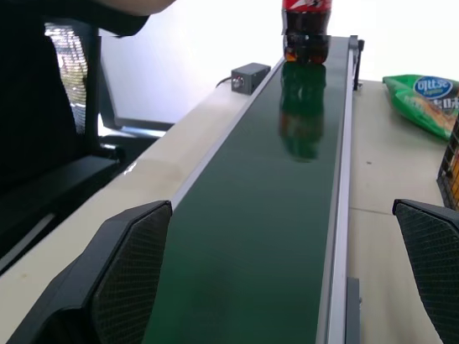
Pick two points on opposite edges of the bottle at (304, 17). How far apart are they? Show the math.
Actual span ≈ 5.1 cm
Edges: (282, 17), (328, 19)
Span in pixels = √((328 - 282)² + (19 - 17)²) = 46 px
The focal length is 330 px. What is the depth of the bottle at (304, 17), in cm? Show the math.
Distance from the camera = focal length × actual span / span in pixels = 330 × 5.1 / 46 = 36.6 cm
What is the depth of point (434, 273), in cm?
8.1
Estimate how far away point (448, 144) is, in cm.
30.5
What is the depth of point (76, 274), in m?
0.06
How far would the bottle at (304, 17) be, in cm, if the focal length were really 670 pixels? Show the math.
Distance from the camera = focal length × actual span / span in pixels = 670 × 5.1 / 46 = 74.3 cm
